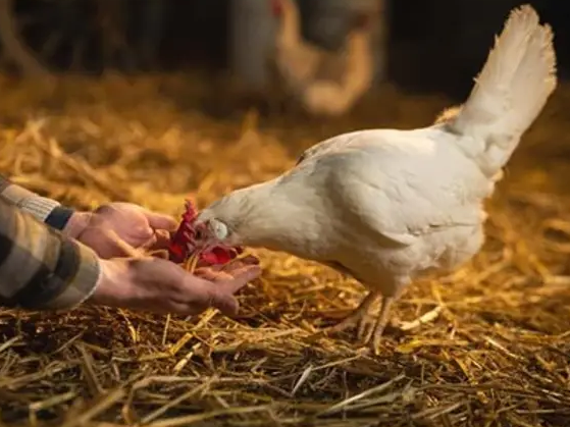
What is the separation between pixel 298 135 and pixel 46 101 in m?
1.14

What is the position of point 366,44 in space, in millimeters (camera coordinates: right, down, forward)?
(418, -869, 4557)

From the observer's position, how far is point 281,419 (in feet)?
5.02

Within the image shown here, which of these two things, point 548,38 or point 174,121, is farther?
point 174,121

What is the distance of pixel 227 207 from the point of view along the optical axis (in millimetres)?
1825

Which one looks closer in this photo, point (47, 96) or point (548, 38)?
point (548, 38)

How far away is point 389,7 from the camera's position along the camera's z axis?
5.66 metres

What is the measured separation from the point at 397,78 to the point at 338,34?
2.22ft

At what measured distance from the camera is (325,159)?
74.0 inches

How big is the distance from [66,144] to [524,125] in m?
1.61

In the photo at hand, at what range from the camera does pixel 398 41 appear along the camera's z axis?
18.5ft

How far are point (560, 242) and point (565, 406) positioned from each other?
1.37 meters

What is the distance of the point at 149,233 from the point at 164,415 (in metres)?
0.47

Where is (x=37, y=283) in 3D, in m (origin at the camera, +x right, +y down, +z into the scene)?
(-0.40, 0.11, 1.41)

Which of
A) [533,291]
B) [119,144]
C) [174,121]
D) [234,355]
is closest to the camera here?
[234,355]

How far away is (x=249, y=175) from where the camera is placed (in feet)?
9.78

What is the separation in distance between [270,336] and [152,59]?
3421 millimetres

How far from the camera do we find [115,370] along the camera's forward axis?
1622 mm

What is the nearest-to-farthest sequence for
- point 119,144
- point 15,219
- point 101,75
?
point 15,219, point 119,144, point 101,75

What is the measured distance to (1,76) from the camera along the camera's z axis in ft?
14.0

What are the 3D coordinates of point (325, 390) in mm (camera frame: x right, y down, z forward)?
(77, 336, 1699)

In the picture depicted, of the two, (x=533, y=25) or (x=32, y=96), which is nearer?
(x=533, y=25)

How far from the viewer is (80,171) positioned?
2.56 metres
